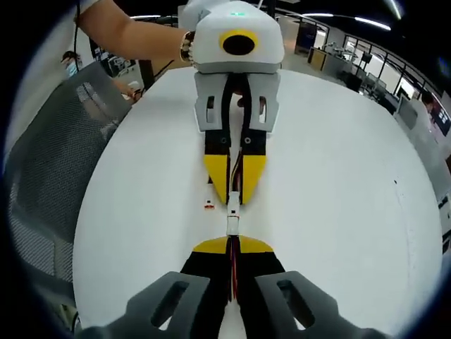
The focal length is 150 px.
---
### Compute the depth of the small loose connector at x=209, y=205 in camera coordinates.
around 14.7cm

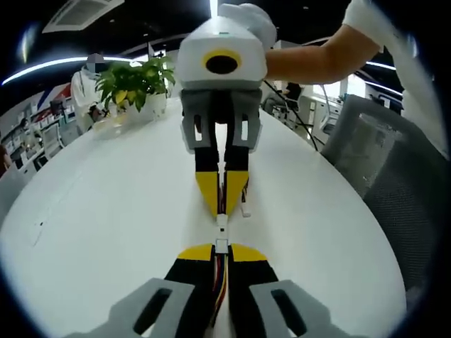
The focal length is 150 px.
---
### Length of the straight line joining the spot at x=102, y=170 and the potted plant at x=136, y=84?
around 38.0cm

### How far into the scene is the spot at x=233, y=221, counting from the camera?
around 15.3cm

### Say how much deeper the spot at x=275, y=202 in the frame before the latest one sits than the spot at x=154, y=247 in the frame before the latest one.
around 3.2cm

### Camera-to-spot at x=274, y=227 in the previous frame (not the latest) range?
around 13.7cm

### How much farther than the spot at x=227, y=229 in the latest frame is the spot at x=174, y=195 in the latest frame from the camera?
around 5.6cm

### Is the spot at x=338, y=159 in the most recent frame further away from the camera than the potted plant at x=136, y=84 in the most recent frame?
no

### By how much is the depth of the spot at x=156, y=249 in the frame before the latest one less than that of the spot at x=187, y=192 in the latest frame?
7.3cm

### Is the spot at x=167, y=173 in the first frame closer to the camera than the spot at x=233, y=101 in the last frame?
no

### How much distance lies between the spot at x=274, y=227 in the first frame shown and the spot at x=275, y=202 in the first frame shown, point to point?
around 2.8cm

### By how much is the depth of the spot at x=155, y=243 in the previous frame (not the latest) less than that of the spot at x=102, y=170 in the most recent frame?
12.6cm

